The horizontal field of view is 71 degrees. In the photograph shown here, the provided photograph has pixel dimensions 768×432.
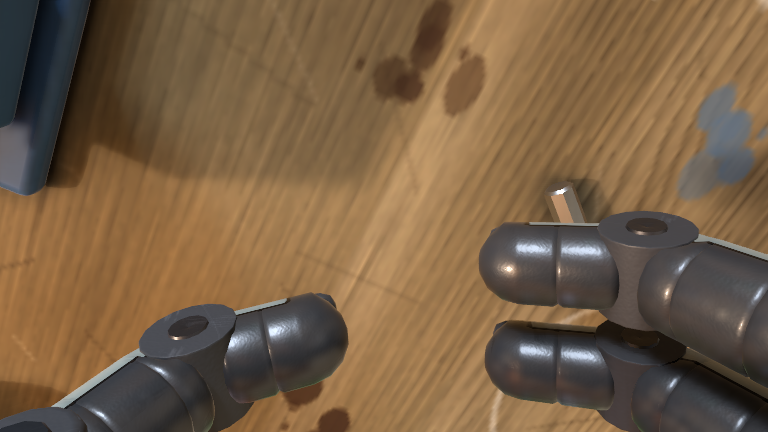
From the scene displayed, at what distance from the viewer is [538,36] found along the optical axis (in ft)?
0.68

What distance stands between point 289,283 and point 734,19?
21.3 cm

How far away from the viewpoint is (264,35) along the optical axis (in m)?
0.21

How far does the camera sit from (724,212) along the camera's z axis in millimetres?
237

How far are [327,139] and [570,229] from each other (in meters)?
0.14

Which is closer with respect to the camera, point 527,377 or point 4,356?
point 527,377

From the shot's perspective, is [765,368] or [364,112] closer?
[765,368]

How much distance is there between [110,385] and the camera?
0.09 m

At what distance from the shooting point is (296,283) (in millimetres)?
251

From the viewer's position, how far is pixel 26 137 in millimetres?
210

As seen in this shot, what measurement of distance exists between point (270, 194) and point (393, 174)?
2.14 inches

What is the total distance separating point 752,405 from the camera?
0.271ft

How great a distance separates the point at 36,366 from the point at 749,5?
356mm

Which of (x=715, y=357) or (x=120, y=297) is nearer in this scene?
(x=715, y=357)

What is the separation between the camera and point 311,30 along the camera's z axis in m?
0.21

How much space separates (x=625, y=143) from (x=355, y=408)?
0.602 feet

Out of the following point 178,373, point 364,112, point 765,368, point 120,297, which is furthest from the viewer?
point 120,297

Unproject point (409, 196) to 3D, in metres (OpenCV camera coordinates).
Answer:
(0.011, -0.009, 0.234)

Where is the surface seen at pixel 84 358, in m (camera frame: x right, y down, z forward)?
(-0.150, 0.071, 0.268)

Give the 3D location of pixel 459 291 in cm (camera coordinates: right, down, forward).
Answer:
(3.6, 3.6, 25.3)

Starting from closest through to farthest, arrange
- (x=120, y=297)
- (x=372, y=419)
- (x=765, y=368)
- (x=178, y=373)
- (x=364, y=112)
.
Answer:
(x=765, y=368) → (x=178, y=373) → (x=364, y=112) → (x=120, y=297) → (x=372, y=419)

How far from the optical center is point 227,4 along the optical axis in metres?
0.20
